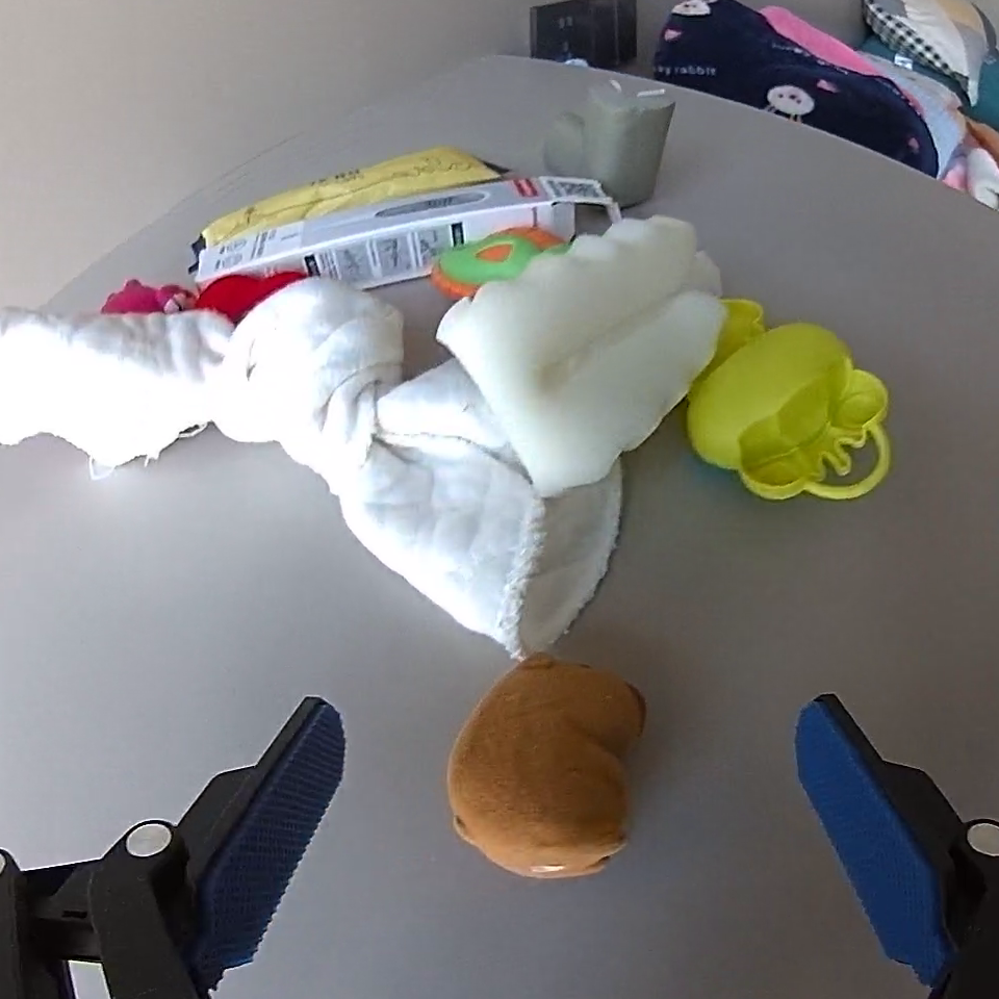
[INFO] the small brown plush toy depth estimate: 10.9 cm.
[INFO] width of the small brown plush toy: 3.4 cm.
